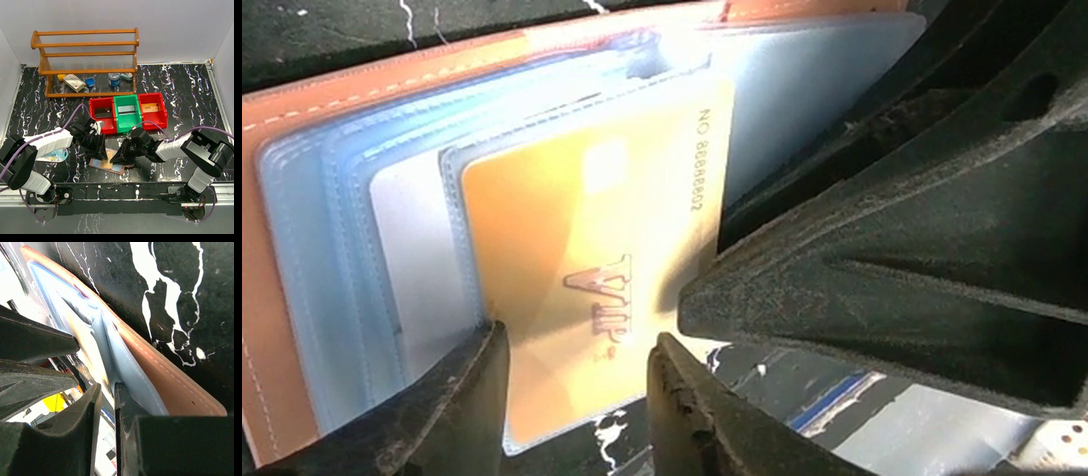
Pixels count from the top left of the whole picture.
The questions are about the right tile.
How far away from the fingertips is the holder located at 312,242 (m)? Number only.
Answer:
0.058
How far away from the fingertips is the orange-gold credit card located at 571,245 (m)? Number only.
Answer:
0.019
